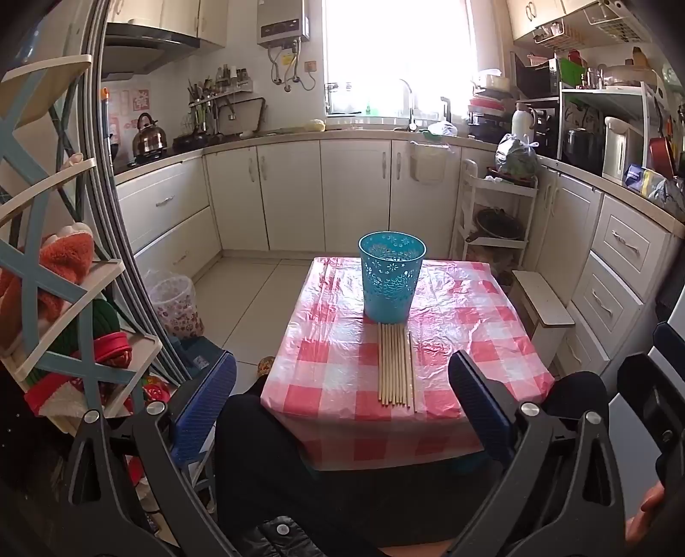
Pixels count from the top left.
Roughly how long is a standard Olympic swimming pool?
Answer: 50 metres
If you measured straight from the red-and-white checked tablecloth at pixel 471,326 to the turquoise basket at pixel 391,283 with a ruler, what would you get? (Unit: centimeters)
Answer: 23.0 cm
How much more depth does the surface at 469,205 have than the red-and-white checked tablecloth at pixel 471,326? (Unit: centimeters)
Answer: 64.1 cm
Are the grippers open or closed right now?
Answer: Both grippers look open, with nothing held between their jaws.
need distance the surface at 264,139 to the surface at 469,205
(Unit: centimeters)
Answer: 118.2 cm
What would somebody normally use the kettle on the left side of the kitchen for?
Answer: It is normally used for boiling water.
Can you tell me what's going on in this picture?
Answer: Two gripper arms reach toward a small table in a kitchen, where a turquoise perforated basket and a row of thin wooden sticks sit on a checked cloth.
Could you estimate how far the surface at 421,112 is from the camera? (Unit: centimeters)
Answer: 164.2 cm
